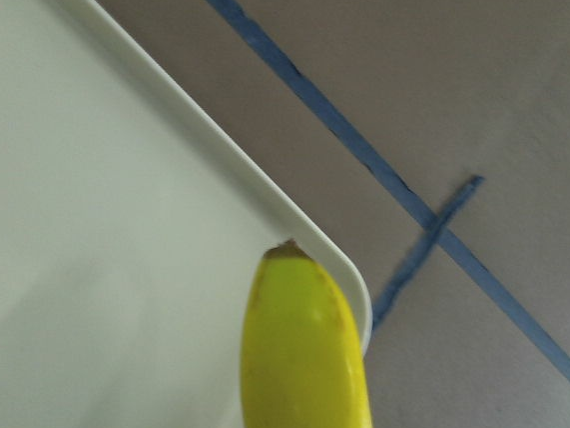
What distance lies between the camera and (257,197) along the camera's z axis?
201 mm

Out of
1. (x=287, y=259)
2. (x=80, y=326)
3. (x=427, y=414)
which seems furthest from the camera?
(x=427, y=414)

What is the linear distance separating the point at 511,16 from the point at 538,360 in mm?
182

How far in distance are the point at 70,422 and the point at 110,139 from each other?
0.111 meters

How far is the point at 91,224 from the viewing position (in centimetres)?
18.2

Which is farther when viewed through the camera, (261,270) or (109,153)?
(109,153)

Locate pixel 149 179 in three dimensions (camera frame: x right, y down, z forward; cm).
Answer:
(-5.5, -1.4, 18.8)

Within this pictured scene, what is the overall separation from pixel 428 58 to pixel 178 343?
0.584 ft

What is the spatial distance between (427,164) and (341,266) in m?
0.068

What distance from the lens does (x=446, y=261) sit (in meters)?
0.230

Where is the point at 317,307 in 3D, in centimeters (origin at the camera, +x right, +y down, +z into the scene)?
(0.9, 2.4, 12.0)

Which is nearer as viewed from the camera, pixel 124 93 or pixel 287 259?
pixel 287 259

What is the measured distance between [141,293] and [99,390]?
0.132 feet

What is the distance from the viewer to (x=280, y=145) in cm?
20.7

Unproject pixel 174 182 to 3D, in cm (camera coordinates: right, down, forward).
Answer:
(-4.6, -1.3, 19.1)

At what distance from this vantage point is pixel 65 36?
0.181 metres

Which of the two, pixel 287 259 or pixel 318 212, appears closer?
pixel 287 259

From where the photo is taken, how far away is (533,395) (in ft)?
0.795

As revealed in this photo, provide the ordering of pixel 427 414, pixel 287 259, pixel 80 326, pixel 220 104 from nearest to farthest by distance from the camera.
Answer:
pixel 287 259
pixel 80 326
pixel 220 104
pixel 427 414

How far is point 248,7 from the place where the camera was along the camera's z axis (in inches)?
8.09

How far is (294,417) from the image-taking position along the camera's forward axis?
111mm

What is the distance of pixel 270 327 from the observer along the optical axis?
0.122 metres

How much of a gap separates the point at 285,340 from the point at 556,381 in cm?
20.2
